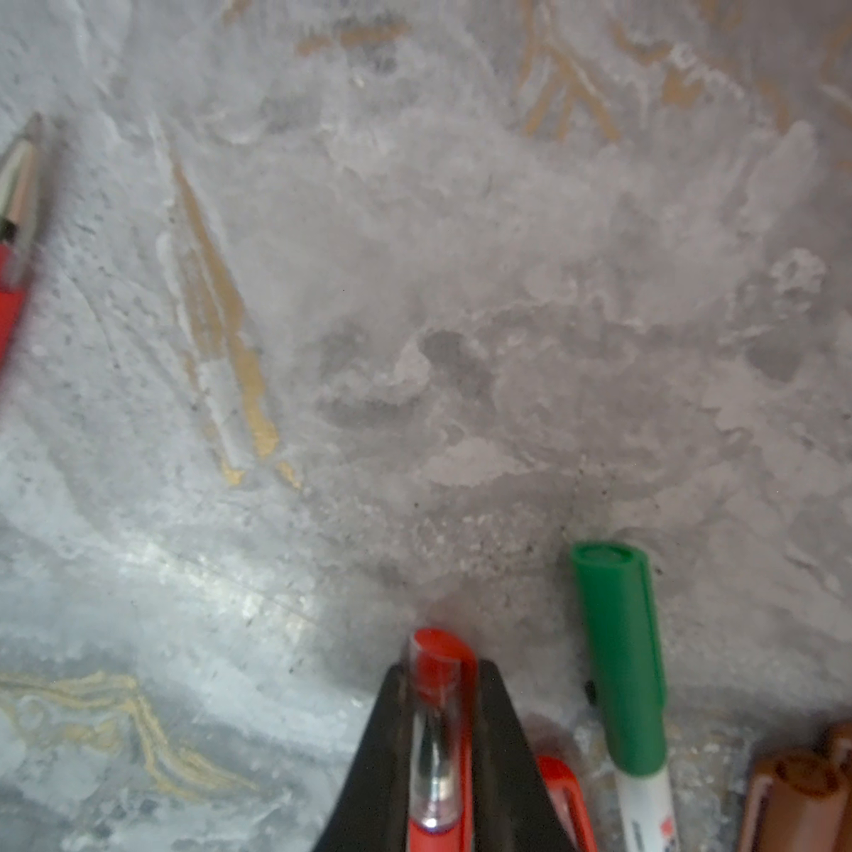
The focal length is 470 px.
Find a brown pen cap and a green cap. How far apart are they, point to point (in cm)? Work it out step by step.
Brown pen cap: at (799, 788), depth ≈ 9.1 cm
Green cap: at (610, 566), depth ≈ 8.0 cm
Difference across the image ≈ 5.9 cm
Depth difference = 9.1 - 8.0 = 1.1 cm
Distance = √(difference across the image² + depth difference²) = √(5.9² + 1.1²) = 6.0 cm
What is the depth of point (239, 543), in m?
0.092
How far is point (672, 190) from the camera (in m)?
0.079
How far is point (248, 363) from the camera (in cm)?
8.5
